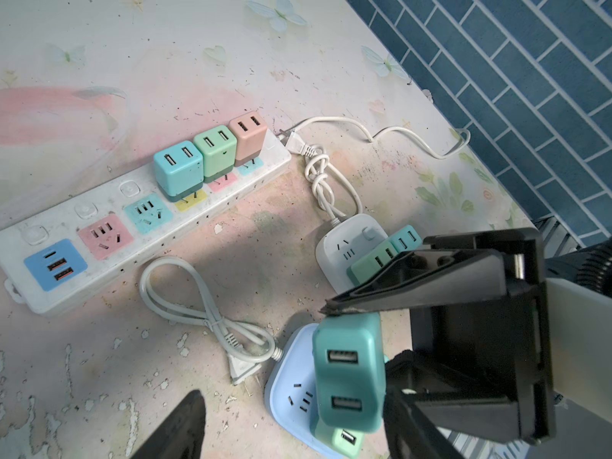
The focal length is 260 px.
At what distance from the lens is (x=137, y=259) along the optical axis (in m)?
0.241

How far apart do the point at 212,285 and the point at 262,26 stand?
0.456 meters

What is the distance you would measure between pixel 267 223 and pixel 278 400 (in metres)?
0.186

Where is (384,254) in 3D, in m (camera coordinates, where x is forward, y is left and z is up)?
(0.281, -0.084, -0.026)

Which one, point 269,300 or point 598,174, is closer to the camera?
point 269,300

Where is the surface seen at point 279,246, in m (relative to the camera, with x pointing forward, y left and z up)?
(0.323, 0.035, -0.021)

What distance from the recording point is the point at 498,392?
122 millimetres

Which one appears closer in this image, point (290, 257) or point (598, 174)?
point (290, 257)

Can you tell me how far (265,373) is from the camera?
259 millimetres

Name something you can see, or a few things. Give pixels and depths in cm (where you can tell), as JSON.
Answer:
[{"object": "small blue socket block", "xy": [284, 381], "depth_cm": 23.8}, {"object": "loose white cord", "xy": [209, 301]}, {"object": "teal plug", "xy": [349, 370], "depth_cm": 10.5}, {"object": "power strip", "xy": [7, 254], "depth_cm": 20.1}]

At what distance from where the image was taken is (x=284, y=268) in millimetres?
314

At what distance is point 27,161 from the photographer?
0.261 m

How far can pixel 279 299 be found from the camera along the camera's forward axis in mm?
296

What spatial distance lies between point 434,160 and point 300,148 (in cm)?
29.1

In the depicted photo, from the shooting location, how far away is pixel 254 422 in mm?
237

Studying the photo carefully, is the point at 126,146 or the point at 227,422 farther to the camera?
the point at 126,146

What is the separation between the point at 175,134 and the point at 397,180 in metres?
0.349

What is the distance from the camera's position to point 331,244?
317mm
